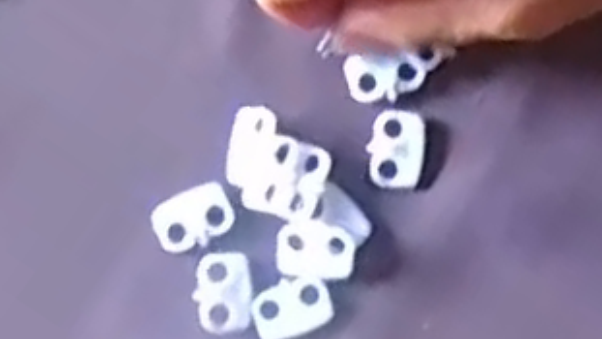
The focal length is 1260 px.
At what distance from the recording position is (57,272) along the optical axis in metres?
0.312

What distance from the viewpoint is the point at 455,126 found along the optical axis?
0.305 metres

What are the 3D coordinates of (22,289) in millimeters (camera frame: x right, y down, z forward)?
(-67, 29, 313)

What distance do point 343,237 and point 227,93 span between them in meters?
0.046

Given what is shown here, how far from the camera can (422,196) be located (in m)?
0.304

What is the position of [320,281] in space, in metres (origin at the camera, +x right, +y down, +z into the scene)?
(0.005, 0.027, 0.302)

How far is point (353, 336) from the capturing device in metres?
0.299

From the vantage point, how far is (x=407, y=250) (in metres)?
0.302

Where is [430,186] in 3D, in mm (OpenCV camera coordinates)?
(31, 4, 304)

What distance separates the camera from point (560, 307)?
0.295 m

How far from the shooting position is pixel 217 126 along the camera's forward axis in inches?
12.20

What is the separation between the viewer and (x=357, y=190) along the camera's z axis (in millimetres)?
305

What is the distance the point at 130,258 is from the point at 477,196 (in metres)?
0.085

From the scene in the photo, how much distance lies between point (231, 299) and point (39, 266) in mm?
48

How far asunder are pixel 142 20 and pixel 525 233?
10.8 cm

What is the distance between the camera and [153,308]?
30.6 cm

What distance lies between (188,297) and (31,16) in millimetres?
82
